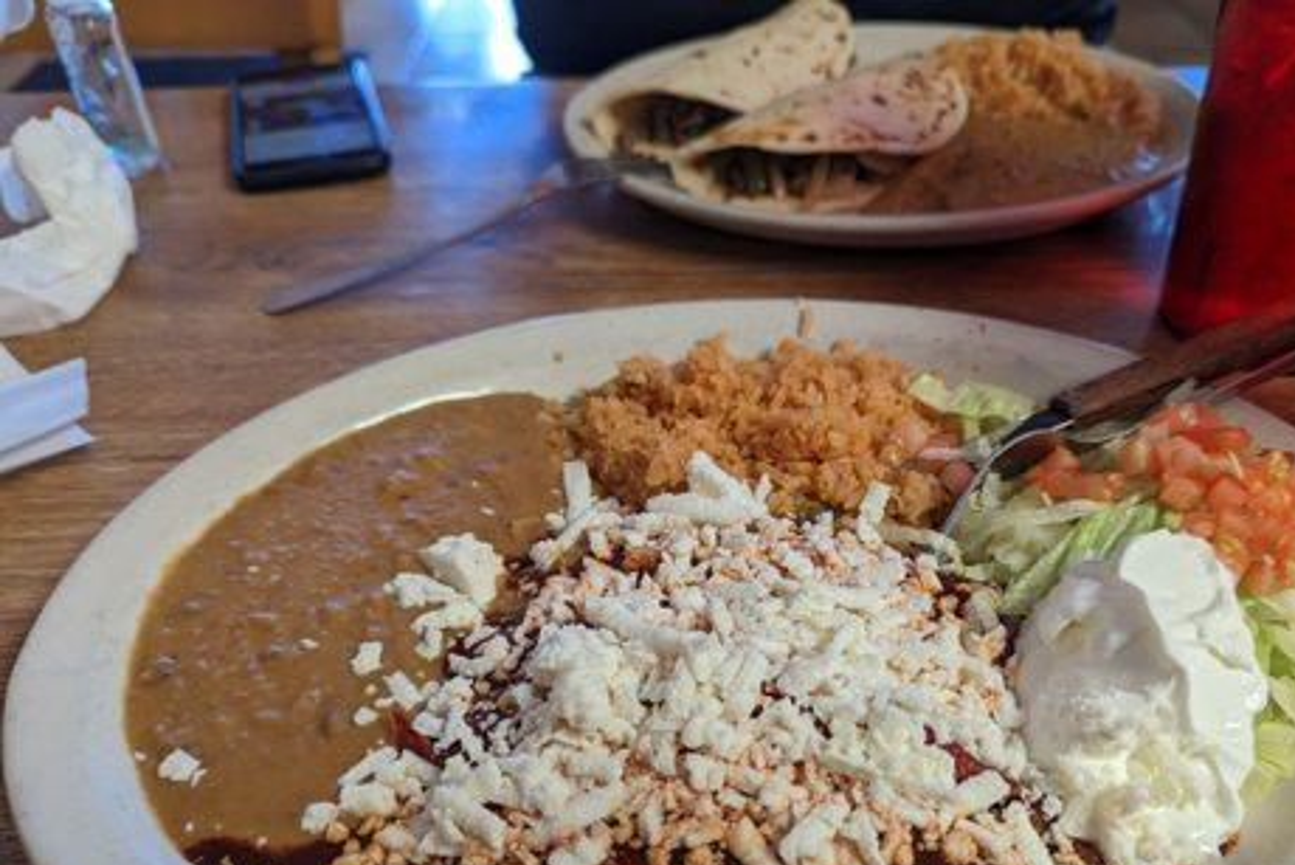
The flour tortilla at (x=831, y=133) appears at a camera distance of 727 millimetres.
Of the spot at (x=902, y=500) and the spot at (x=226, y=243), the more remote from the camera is the spot at (x=226, y=243).
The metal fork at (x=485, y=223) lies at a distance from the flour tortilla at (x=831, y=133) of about 152 millimetres.
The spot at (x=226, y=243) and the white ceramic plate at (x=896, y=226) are 287 millimetres apart.
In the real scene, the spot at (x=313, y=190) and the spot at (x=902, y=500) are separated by 356 millimetres, point to point.
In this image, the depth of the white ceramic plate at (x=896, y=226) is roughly 679 millimetres.
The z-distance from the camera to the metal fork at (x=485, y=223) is 725 millimetres.
